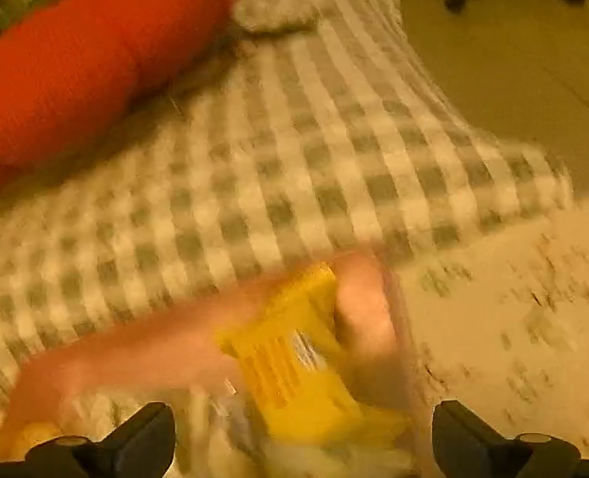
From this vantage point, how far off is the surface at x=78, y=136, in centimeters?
43.0cm.

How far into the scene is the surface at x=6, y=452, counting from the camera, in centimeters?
30.4cm.

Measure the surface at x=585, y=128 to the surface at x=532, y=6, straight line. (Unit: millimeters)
636mm.

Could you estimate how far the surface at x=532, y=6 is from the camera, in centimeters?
137.9cm.

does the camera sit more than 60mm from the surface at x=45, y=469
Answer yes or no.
Yes.

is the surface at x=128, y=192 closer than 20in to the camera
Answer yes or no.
Yes.

